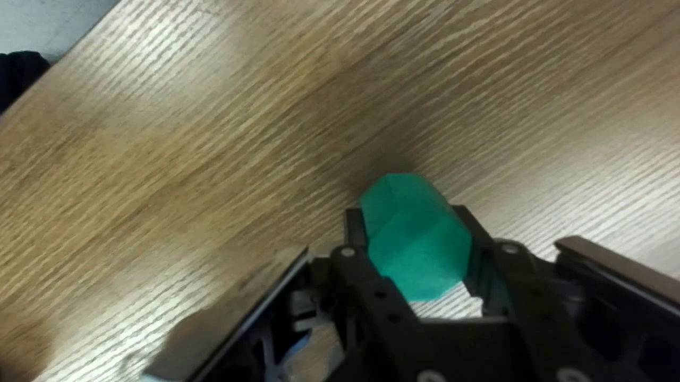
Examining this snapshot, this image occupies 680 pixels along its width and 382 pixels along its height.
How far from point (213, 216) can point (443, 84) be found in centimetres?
12.5

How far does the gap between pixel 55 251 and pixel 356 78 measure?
171mm

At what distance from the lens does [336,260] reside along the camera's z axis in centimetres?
12.2

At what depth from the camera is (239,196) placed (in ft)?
0.619

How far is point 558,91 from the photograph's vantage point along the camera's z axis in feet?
0.578

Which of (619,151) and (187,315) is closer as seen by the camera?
(619,151)

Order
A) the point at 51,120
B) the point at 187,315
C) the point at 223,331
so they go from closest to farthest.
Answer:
the point at 223,331 < the point at 51,120 < the point at 187,315

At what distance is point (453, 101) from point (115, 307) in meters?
0.204

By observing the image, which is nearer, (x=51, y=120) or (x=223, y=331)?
(x=223, y=331)

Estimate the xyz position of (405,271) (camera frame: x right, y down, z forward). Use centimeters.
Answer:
(2.4, 2.9, 14.4)

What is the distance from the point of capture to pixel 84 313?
0.210 meters

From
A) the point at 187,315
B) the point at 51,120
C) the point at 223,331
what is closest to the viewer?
the point at 223,331

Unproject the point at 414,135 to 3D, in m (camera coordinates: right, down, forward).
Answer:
(0.034, -0.027, 0.181)

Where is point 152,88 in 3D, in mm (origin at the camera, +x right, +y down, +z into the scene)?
(-81, -45, 168)

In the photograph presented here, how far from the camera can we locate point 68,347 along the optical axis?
8.60 inches

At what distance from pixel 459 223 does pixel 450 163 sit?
0.051m

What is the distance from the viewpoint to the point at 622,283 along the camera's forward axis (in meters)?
0.108

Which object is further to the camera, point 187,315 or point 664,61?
point 187,315

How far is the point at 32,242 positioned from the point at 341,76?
0.566 ft

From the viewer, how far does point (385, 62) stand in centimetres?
16.8

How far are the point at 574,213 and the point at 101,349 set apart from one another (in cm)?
26.8

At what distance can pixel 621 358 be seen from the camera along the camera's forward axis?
10.6cm

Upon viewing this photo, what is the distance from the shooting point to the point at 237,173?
0.605 feet
